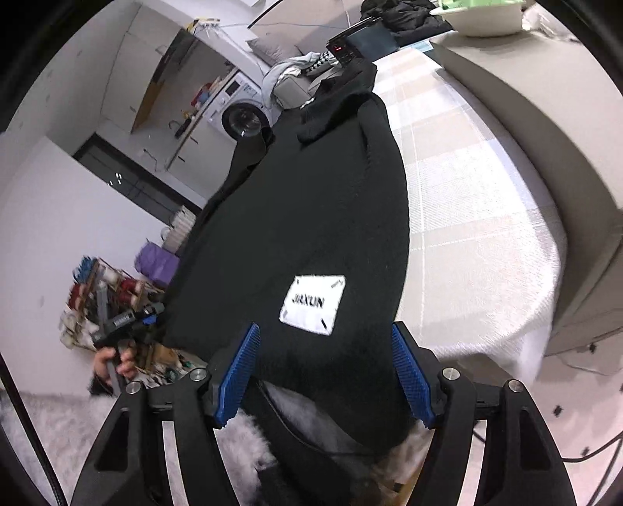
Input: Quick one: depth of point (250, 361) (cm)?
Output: 10 centimeters.
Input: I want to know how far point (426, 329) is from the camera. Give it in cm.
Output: 11 centimeters.
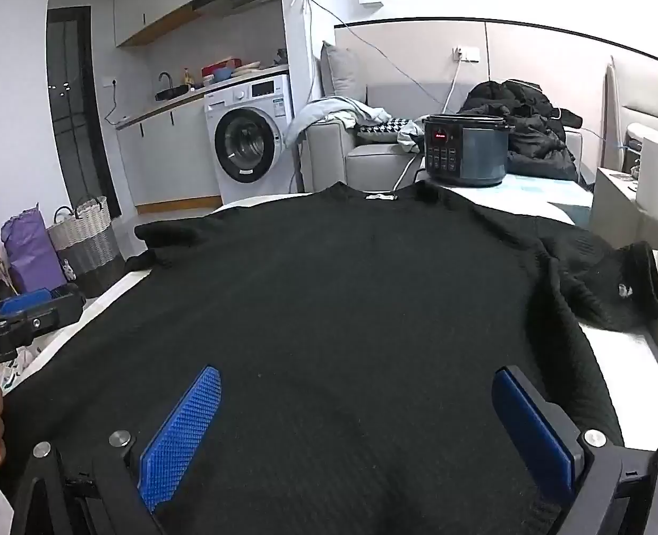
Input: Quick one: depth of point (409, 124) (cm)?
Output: 169 centimeters.
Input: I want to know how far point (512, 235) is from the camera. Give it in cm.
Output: 36 centimeters.
